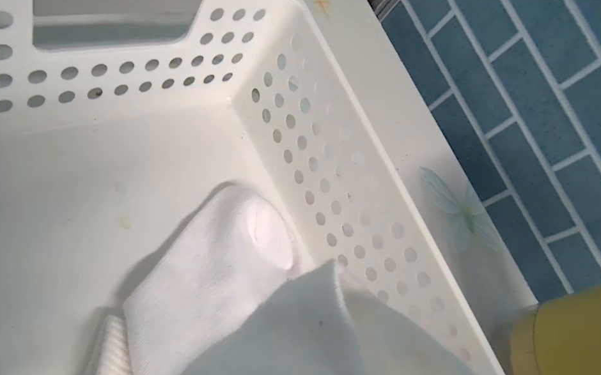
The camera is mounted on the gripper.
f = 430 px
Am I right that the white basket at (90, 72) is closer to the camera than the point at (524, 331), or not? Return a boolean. true
